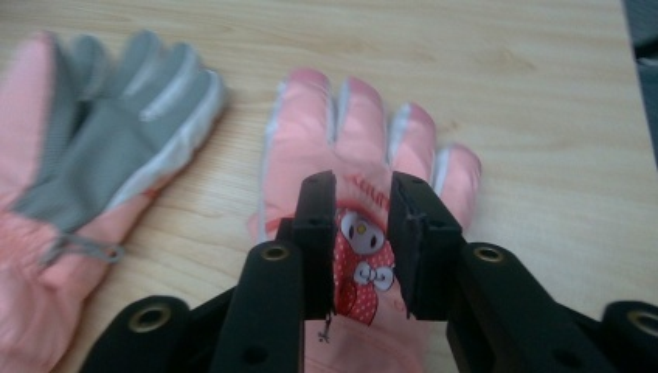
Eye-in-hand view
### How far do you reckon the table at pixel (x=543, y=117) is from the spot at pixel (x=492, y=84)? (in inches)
Around 1.5 inches.

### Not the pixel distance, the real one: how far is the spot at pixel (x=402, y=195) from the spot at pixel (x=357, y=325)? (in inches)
Roughly 2.3 inches in a straight line.

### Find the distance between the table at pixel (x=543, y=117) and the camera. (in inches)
8.2 inches.

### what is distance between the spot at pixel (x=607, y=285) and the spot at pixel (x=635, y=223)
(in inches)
Somewhere around 1.6 inches.

